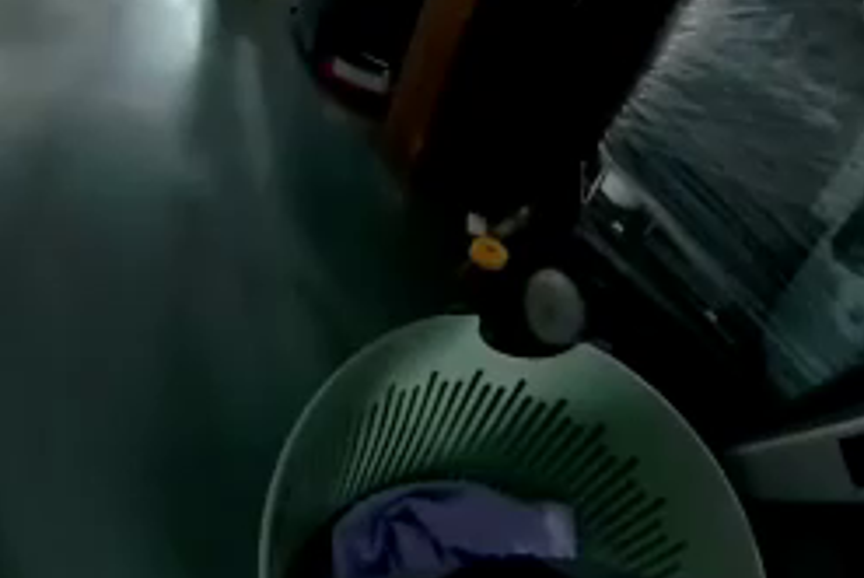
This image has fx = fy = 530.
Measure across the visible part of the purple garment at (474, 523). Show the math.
Actual span: about 23.3 cm
Edge pixels: (332, 544), (571, 509)
Apparent span = sqrt((571 - 332)^2 + (544 - 509)^2) = 242 px
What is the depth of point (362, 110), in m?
1.167
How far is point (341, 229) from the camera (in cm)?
85.7
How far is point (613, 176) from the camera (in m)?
0.681
